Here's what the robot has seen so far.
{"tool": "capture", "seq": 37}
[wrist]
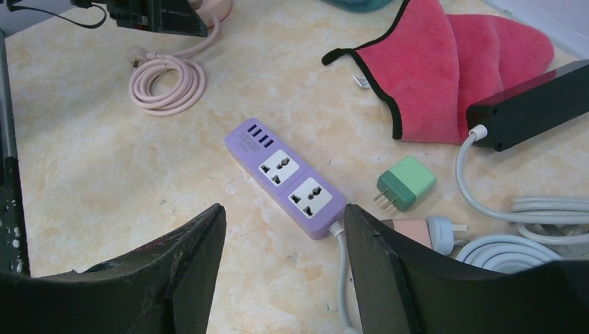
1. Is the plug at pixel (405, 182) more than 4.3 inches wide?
No.
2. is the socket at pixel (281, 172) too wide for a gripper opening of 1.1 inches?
Yes.
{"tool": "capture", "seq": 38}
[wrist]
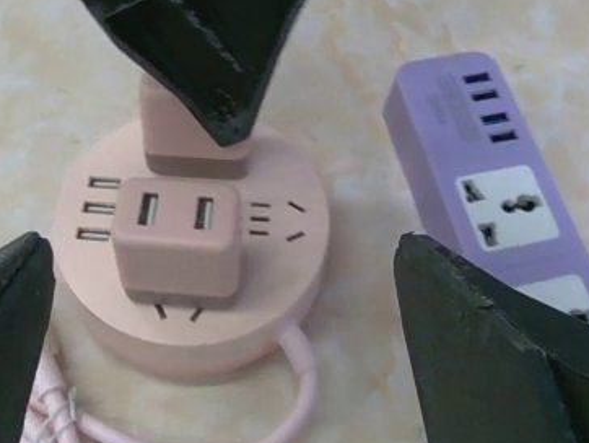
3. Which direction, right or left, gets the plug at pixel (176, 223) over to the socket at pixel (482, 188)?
right
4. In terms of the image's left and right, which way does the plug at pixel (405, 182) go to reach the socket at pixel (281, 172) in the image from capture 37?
left
